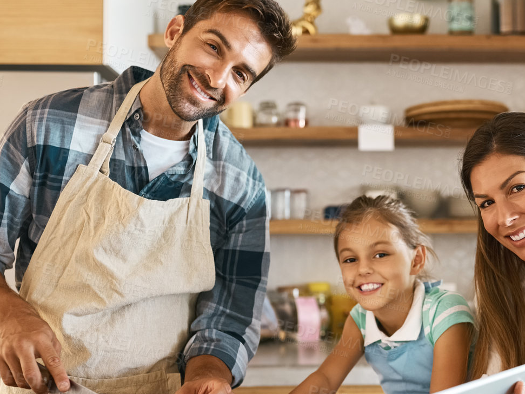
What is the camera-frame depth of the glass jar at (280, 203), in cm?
326.2
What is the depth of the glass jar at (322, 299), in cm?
331.1
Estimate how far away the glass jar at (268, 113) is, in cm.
322.7
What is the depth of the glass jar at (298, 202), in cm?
330.7
